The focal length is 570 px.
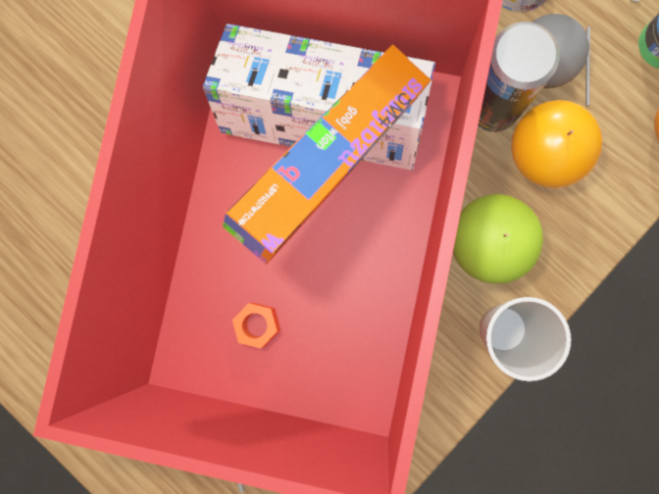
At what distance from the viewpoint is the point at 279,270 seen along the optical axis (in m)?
0.569

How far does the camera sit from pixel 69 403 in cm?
43.1

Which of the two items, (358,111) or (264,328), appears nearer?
(358,111)

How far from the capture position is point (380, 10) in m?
0.464

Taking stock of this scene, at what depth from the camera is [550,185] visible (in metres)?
0.509

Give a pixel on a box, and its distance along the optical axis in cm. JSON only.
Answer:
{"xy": [298, 90], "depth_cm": 49.1}

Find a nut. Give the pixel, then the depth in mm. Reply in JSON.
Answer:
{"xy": [243, 328], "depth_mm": 553}

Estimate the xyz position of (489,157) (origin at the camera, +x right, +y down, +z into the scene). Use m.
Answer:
(0.159, -0.089, 0.558)

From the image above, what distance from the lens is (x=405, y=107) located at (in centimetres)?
43.9

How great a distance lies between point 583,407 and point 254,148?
1.205 meters

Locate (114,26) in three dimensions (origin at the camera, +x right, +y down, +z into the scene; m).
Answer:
(-0.223, -0.229, 0.606)

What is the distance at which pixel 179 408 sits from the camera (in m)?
0.512

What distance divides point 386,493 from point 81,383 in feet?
0.795

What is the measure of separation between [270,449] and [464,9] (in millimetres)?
371

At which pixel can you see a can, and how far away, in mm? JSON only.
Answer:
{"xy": [517, 74], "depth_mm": 427}

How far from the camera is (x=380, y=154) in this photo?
1.730 ft

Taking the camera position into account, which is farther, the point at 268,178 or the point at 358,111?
the point at 358,111

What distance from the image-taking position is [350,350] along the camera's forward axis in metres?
0.557

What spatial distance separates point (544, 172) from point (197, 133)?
33.1cm
